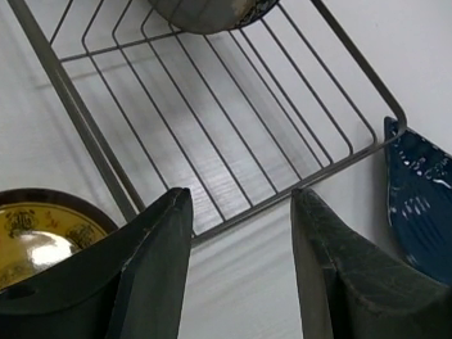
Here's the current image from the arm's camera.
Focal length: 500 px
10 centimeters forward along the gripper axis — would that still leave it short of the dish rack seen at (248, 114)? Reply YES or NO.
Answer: YES.
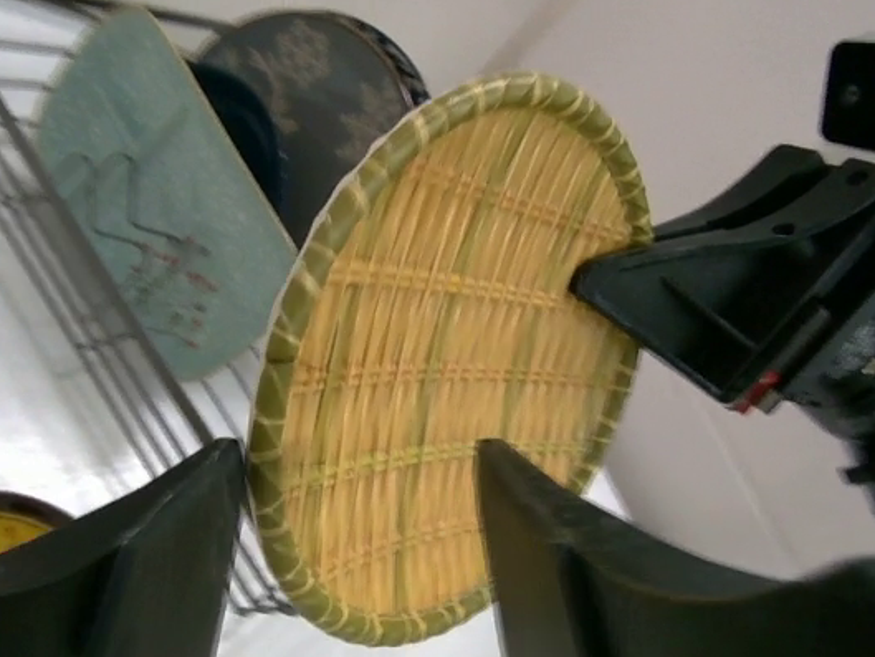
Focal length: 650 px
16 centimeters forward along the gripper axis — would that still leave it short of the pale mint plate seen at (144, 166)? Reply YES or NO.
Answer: YES.
